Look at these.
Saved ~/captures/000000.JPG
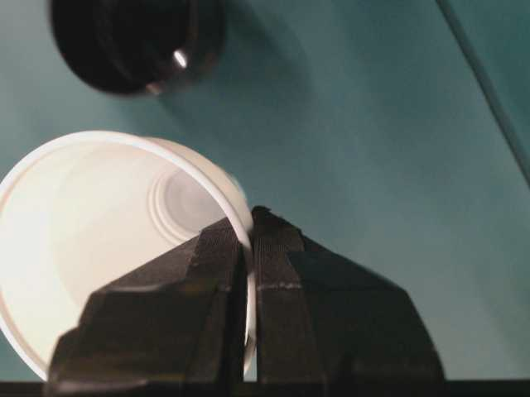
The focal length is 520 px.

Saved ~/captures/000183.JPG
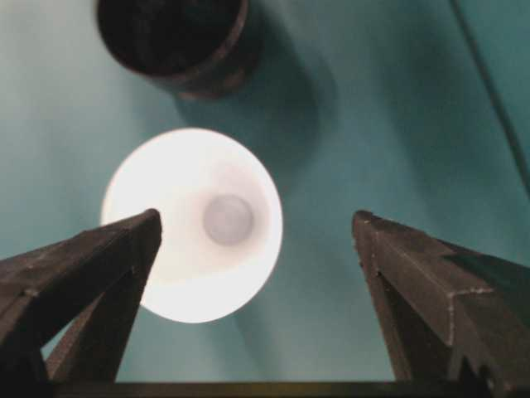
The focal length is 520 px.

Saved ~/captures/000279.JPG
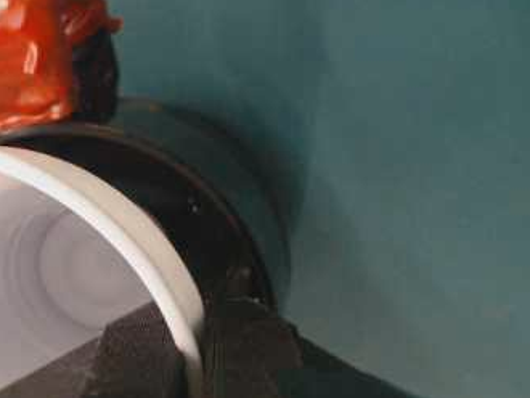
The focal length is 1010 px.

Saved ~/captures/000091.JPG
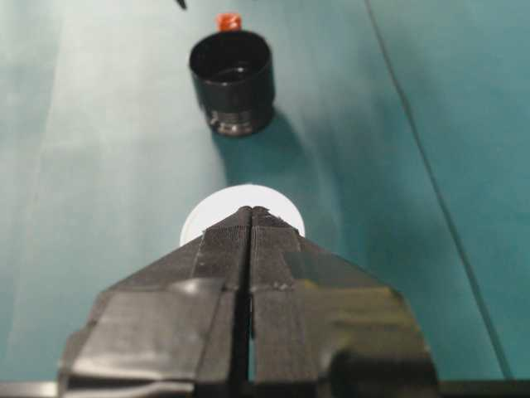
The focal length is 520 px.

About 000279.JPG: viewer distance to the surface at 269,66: 0.23 metres.
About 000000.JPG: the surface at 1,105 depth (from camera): 0.33 metres.
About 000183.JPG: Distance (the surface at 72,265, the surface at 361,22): 0.24 metres.
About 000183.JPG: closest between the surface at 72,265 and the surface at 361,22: The surface at 72,265.
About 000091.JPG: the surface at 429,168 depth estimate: 0.43 metres.
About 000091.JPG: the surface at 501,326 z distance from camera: 0.35 metres.
